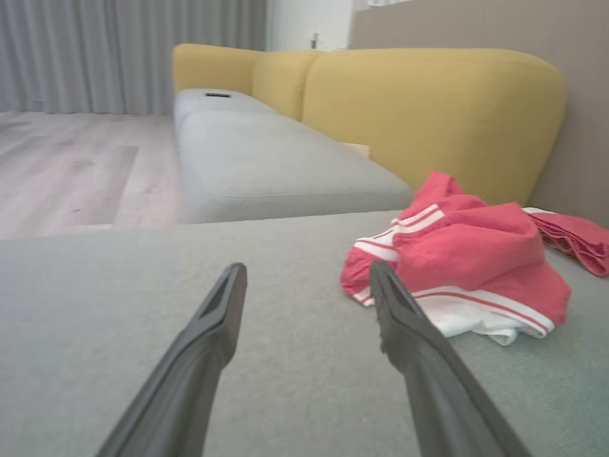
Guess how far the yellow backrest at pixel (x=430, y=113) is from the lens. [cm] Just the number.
83.1

